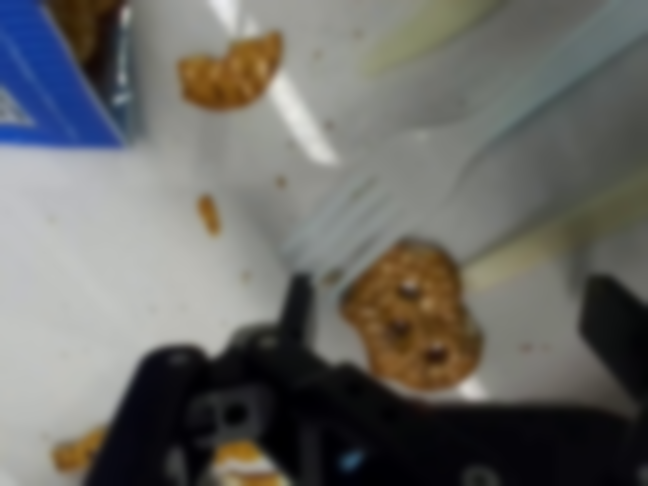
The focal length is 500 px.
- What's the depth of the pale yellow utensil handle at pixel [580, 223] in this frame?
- 0.154 m
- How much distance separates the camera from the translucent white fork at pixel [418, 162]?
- 0.151 m
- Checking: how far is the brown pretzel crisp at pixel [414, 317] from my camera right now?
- 0.168 m
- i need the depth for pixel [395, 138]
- 0.150 m
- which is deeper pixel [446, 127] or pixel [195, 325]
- pixel [195, 325]
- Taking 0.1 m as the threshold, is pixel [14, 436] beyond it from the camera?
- yes
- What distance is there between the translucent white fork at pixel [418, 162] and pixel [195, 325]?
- 0.097 m
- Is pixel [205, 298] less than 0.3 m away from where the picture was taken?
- yes
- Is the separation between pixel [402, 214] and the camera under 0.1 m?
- no
